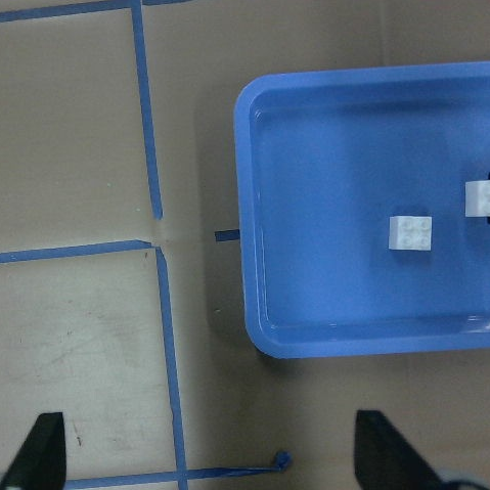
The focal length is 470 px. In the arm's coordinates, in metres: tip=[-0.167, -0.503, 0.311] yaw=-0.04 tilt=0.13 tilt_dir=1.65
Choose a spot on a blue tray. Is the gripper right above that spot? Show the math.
Blue tray: at (344, 151)
Spot straight below the gripper: (195, 306)
Offset right in the picture ≈ 0.149 m
Offset up in the picture ≈ 0.152 m
Picture right, in the arm's axes = (cos(yaw), sin(yaw)) = (cos(-0.04), sin(-0.04)) = (0.999, -0.040)
Picture up, in the arm's axes = (-sin(yaw), cos(yaw)) = (0.040, 0.999)
Move = offset right × picture right + offset up × picture up = 0.149 × (0.999, -0.040) + 0.152 × (0.040, 0.999) = (0.155, 0.146) m
Target = tip + move = (-0.167, -0.503) + (0.155, 0.146) = (-0.012, -0.357) m
Length of the move = √(0.155² + 0.146²) = 0.213 m
Lined up (within 0.02 m)? 0.213 ≥ 0.02, so no
